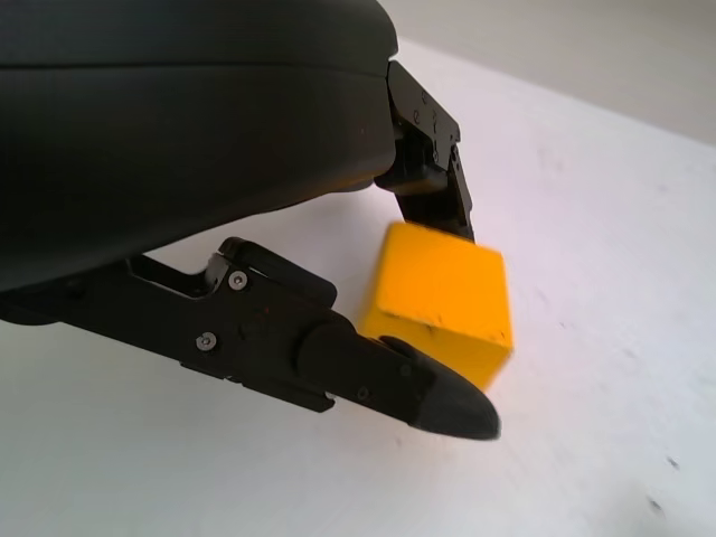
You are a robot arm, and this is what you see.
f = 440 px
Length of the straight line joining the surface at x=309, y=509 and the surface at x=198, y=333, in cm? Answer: about 8.6 centimeters
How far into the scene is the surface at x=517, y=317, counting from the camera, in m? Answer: about 0.210 meters
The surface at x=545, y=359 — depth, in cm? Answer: about 19.5 centimeters
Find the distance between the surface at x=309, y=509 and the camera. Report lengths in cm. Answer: about 13.4 centimeters
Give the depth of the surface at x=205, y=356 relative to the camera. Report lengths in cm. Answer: about 7.8 centimeters
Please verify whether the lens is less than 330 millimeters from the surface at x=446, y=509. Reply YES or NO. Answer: YES
